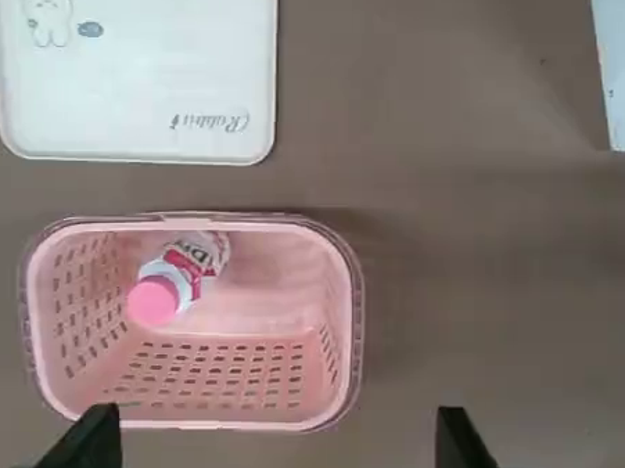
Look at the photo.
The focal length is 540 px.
(1) Can you confirm the bottle at column 173, row 280 lies to the right of the end effector?
(1) Yes
(2) No
Solution: 2
(2) Quick check: fingertips to the bottle at column 173, row 280, along the approach axis, how far?
(1) 0.289 meters
(2) 0.186 meters
Solution: 1
